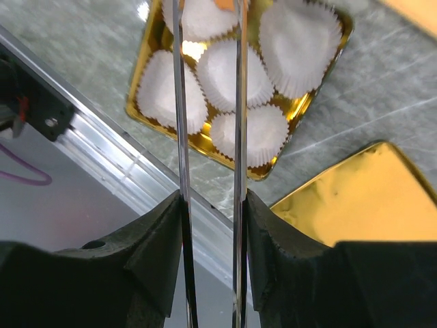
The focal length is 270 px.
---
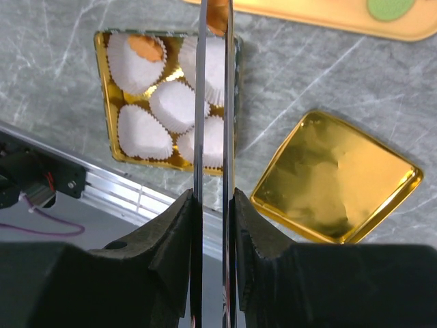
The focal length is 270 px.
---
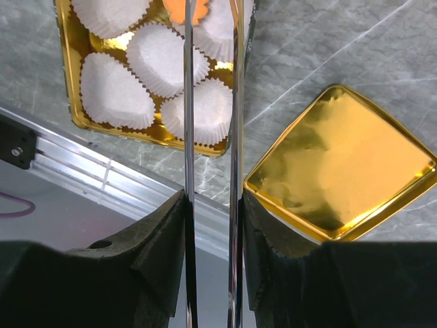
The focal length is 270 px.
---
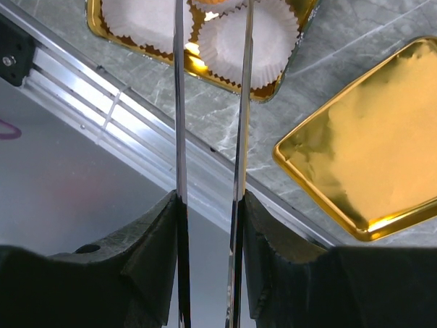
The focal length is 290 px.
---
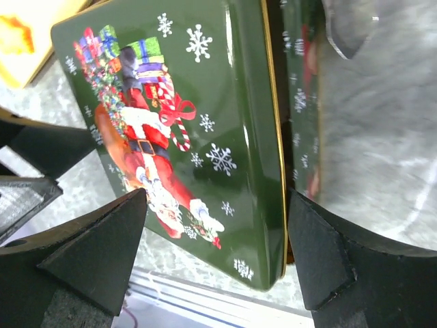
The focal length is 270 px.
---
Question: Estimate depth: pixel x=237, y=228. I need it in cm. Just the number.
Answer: 14.4

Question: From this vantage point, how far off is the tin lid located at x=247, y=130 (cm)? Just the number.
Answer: 11.2

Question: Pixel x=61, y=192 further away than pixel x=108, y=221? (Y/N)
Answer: Y

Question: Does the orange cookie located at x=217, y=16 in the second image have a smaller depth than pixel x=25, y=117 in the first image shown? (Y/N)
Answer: Y

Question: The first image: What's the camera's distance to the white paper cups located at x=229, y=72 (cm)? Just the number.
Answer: 28.0

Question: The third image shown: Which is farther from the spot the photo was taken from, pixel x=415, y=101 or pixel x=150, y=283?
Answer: pixel x=415, y=101

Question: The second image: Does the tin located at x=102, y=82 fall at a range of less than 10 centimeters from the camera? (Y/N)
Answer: N

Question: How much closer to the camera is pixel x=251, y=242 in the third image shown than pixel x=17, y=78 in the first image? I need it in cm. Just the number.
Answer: 25.7

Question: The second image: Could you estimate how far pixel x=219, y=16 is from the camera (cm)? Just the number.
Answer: 14.4

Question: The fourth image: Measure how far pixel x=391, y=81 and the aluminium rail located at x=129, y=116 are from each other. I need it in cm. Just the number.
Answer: 27.7

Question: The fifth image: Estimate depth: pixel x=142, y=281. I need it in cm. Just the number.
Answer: 49.3

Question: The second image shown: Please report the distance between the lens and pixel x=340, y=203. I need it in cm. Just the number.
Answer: 39.3

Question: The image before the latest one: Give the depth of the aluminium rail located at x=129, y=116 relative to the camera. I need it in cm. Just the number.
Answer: 34.0

